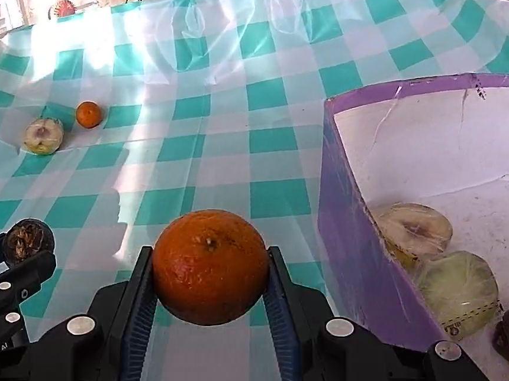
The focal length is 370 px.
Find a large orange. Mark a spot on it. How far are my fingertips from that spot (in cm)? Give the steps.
Where the fingertips would meet: pixel (212, 269), depth: about 12.9 cm
Large orange: pixel (208, 260), depth: about 10.1 cm
Forward = object depth - fingertip depth = 10.1 - 12.9 = -2.8 cm
Right of the fingertips: about -0.1 cm
Down from the fingertips: about -1.0 cm
Distance = sqrt(forward^2 + right^2 + down^2) = sqrt((-2.8)^2 + (-0.1)^2 + (-1.0)^2) = 3.0 cm
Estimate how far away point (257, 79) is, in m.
0.54
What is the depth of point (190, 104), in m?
0.55
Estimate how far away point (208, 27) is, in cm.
56.0
